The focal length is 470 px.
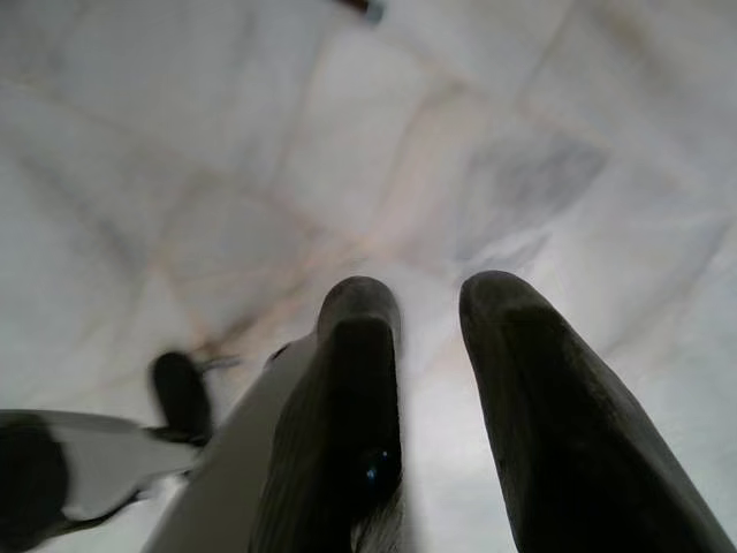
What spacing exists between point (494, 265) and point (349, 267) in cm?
19.2

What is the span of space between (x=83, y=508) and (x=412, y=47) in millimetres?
605

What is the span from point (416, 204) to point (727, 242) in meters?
0.405

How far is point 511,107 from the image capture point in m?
0.604

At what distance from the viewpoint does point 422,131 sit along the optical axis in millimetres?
610

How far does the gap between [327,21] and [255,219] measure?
0.281 m

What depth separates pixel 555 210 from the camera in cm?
60.4

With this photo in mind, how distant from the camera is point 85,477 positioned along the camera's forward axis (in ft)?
1.144

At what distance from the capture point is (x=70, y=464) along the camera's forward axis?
1.115 feet

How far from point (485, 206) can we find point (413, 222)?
0.096 meters

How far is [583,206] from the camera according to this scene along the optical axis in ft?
1.977

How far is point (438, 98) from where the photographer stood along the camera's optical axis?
608 millimetres

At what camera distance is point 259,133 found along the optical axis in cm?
62.0

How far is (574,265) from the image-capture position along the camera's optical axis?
0.605 meters

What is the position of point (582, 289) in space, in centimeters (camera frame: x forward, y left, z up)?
(60.6, -28.1, -2.6)

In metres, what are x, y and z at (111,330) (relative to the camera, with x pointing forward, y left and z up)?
(0.635, 0.355, -0.083)

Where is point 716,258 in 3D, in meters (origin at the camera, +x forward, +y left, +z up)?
(0.597, -0.453, 0.015)

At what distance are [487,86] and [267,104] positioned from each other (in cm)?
29.2
